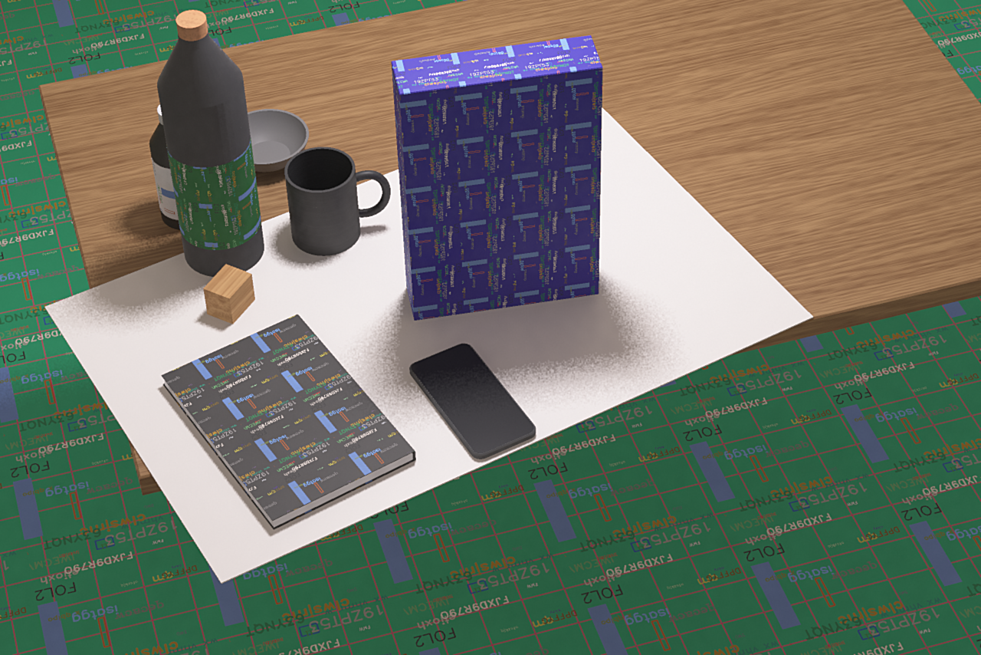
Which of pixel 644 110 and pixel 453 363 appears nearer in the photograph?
pixel 453 363

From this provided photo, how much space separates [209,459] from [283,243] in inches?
12.71

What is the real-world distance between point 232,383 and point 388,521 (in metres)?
0.834

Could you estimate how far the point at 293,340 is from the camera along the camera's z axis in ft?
7.433

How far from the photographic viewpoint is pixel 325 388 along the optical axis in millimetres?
2215

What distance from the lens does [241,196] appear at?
90.37 inches

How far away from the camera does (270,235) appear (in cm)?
240.6

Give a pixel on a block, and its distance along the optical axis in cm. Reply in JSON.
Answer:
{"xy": [229, 294], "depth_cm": 228.4}

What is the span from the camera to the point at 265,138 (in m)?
2.520

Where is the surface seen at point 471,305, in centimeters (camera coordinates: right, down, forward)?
(-2.0, -2.3, 230.3)

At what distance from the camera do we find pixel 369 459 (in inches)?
84.43

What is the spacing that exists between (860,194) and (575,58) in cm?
46.8

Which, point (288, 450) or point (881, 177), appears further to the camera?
point (881, 177)

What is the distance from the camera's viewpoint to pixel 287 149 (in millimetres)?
2508

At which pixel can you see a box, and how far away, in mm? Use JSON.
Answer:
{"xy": [500, 175], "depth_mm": 2185}

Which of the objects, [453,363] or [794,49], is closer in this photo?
[453,363]

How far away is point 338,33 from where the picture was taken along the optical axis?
2.671 m

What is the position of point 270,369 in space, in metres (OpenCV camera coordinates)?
(-0.226, 0.043, 2.237)

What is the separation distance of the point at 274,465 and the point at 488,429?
0.216 m
